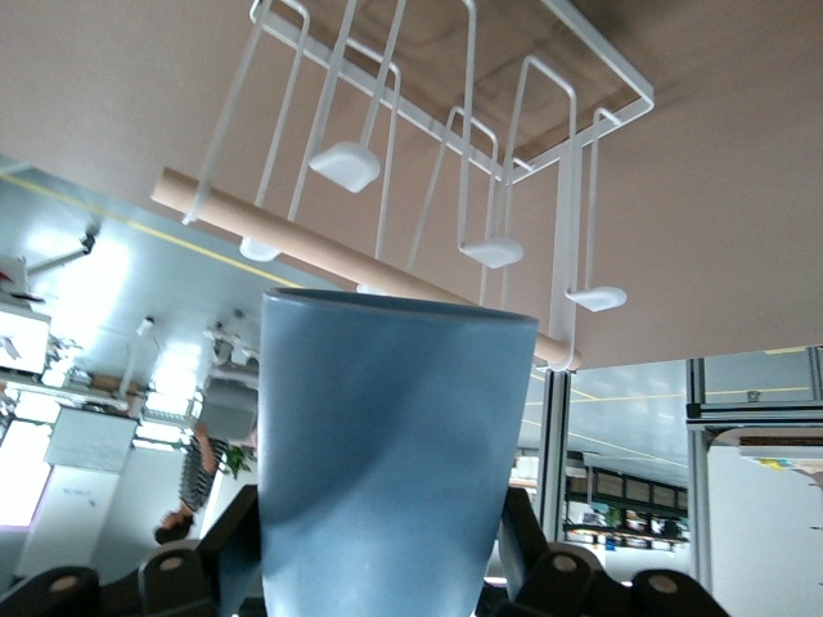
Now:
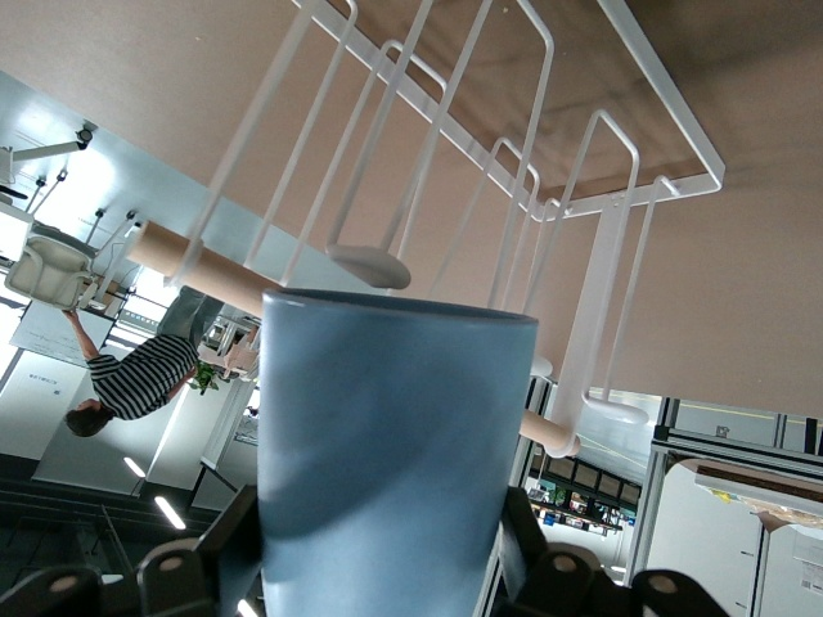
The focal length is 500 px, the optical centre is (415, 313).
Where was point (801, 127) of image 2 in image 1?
[702, 32]
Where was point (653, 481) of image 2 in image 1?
[698, 466]
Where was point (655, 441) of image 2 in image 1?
[689, 420]
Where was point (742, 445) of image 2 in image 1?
[778, 405]
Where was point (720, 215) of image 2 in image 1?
[665, 138]
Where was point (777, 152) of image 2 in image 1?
[691, 60]
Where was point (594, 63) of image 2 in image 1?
[515, 17]
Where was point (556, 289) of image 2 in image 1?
[545, 261]
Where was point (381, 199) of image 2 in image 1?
[366, 205]
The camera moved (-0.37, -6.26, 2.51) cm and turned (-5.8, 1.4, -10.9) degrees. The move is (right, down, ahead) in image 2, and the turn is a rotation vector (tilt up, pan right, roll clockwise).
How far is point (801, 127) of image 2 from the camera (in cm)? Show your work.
In image 1: (702, 32)
Lens distortion: small
Without the rotation = (702, 32) rotated by (5.8, -1.4, 10.9) degrees = (757, 29)
Shift in y = 29 - 127 = -98 px
Pixels from centre = 29 - 313 = -284 px
Depth = (focal length × move down - pixels from centre × move ahead) / shift = (500 × (-6.26) - (-284) × 2.51) / (-98) = (-3130 - (-712.84)) / (-98) = -2417.16 / (-98) = 24.7 cm
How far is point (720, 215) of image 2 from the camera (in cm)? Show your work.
In image 1: (665, 138)
Lens distortion: small
Without the rotation = (665, 138) rotated by (5.8, -1.4, 10.9) degrees = (693, 133)
Shift in y = 133 - 215 = -82 px
Pixels from centre = 133 - 313 = -180 px
Depth = (focal length × move down - pixels from centre × move ahead) / shift = (500 × (-6.26) - (-180) × 2.51) / (-82) = (-3130 - (-451.8)) / (-82) = -2678.2 / (-82) = 32.7 cm
